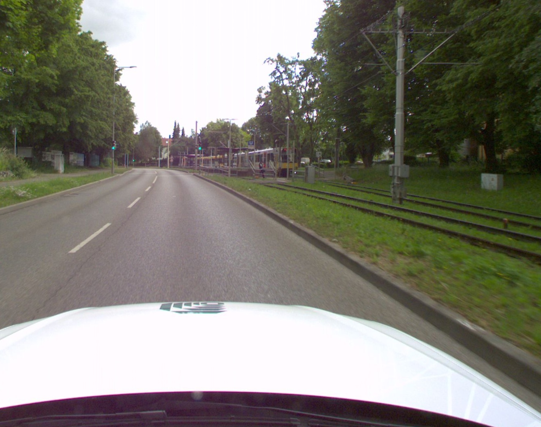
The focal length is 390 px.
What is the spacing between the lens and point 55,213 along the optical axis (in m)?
10.1

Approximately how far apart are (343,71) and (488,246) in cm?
2830

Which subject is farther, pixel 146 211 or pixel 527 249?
pixel 146 211

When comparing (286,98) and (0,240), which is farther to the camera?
(286,98)

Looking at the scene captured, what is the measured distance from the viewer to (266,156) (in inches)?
2062

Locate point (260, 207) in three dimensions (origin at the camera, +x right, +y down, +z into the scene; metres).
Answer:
(-0.39, -0.21, 11.52)

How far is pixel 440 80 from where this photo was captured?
24464mm

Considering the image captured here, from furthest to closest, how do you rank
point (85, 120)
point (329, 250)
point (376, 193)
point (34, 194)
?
point (85, 120) → point (376, 193) → point (34, 194) → point (329, 250)

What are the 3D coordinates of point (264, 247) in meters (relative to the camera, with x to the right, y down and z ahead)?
(-0.17, 0.54, 6.85)

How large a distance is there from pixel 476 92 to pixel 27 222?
2511 centimetres

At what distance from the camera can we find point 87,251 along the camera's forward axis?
6.08m

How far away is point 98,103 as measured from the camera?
1265 inches

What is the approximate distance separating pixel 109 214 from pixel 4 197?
178 inches

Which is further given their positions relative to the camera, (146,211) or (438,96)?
(438,96)

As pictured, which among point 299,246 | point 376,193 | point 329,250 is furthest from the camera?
point 376,193

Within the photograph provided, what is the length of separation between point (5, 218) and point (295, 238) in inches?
288

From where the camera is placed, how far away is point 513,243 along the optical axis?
387 inches

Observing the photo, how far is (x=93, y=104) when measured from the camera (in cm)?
3157

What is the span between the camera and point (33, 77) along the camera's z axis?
73.9ft

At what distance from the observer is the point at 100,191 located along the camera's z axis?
657 inches

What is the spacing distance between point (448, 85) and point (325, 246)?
2041cm

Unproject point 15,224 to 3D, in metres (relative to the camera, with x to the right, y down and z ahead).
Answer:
(-5.94, 0.31, 8.29)

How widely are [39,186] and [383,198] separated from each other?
49.0 ft
